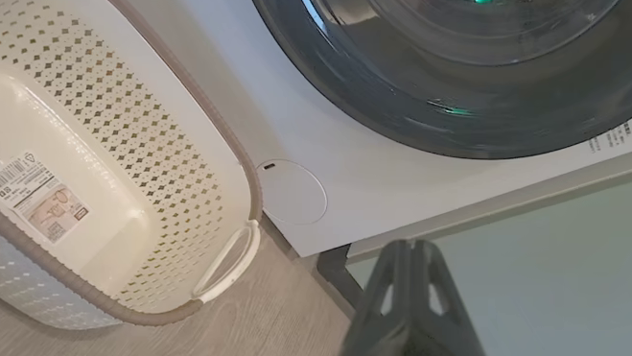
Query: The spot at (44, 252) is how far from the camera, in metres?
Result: Approx. 0.366 metres.
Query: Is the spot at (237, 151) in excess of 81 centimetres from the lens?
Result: No.
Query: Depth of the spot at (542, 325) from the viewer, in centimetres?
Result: Approx. 67.9 centimetres.
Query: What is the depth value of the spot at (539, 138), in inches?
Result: Approx. 18.2 inches.
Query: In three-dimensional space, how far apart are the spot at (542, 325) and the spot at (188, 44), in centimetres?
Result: Approx. 63.7 centimetres.
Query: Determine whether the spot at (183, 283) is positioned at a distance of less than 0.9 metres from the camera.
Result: Yes.
